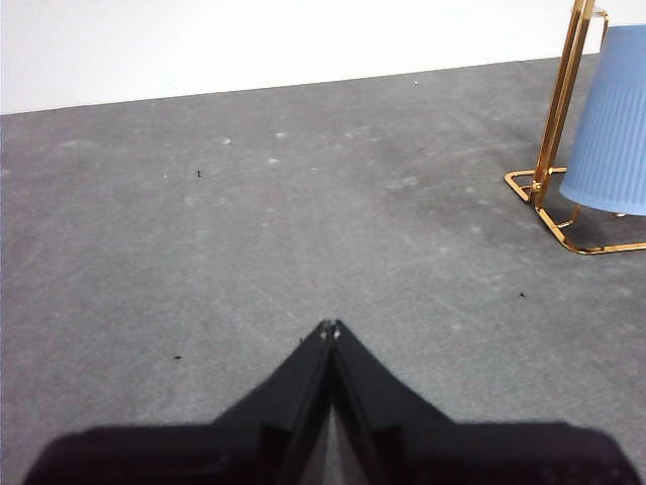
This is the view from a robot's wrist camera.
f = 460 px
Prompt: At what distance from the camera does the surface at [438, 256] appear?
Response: Maybe 33.9 cm.

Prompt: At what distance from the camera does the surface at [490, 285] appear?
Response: Maybe 31.1 cm.

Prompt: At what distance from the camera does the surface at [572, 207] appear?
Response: Maybe 38.4 cm.

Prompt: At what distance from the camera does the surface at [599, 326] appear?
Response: Maybe 27.6 cm.

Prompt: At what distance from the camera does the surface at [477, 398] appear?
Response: Maybe 24.0 cm.

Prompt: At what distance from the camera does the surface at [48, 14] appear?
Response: Maybe 59.7 cm.

